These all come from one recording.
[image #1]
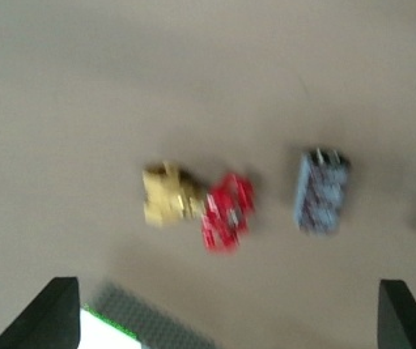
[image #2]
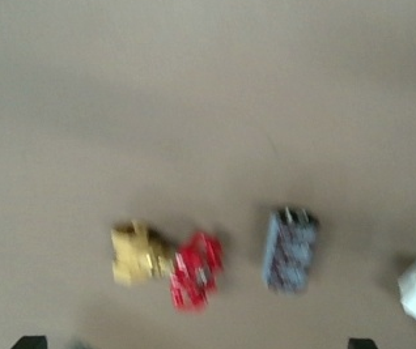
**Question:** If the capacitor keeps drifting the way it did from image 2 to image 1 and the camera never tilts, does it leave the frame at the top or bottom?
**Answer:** top

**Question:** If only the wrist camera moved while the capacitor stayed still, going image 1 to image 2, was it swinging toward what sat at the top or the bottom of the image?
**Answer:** the top

